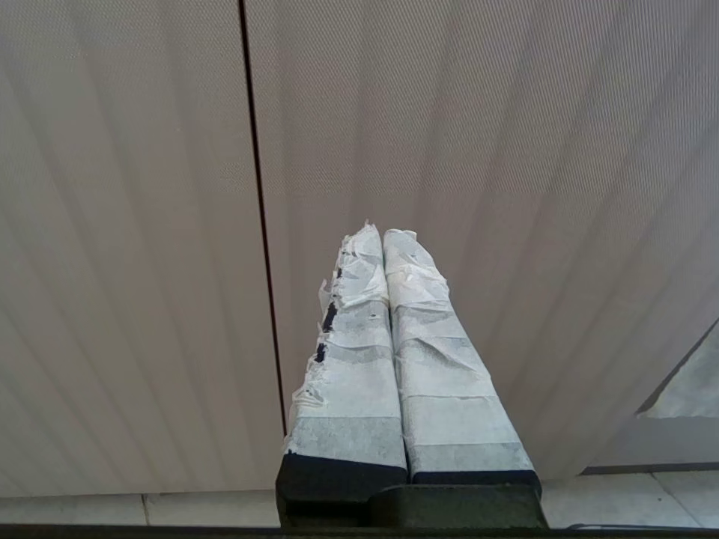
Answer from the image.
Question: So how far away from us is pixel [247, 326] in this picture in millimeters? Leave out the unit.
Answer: 390

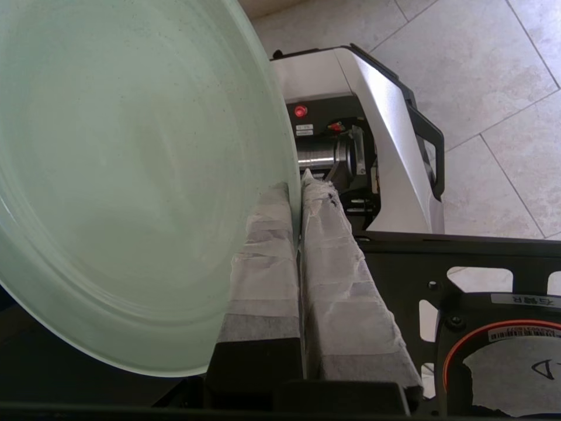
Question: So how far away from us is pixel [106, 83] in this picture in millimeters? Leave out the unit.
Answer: 175

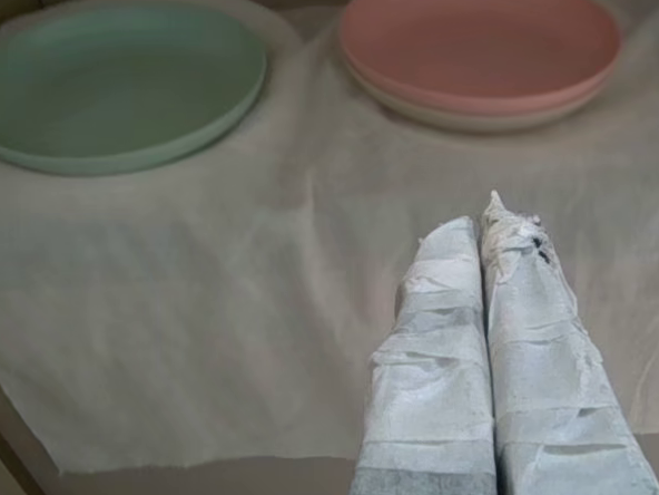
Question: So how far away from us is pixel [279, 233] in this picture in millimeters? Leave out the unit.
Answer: 433

